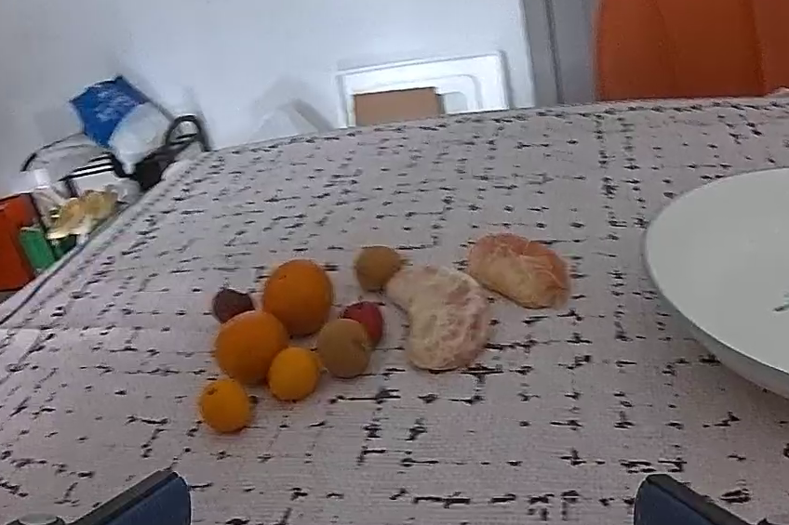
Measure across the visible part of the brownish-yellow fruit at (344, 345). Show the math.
Real span ≈ 2.9 cm
Opposite edges: (344, 318), (344, 378)
Span in the image = 378 − 318 = 60 px
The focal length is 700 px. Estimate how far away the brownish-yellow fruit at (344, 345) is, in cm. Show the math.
Depth = focal length × real span / span in the image = 700 × 2.9 / 60 = 33.8 cm
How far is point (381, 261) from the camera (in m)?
0.398
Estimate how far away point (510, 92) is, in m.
1.817
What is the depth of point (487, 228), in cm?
43.7
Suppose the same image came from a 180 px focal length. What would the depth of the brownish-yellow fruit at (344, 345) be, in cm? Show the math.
Depth = focal length × real span / span in the image = 180 × 2.9 / 60 = 8.7 cm
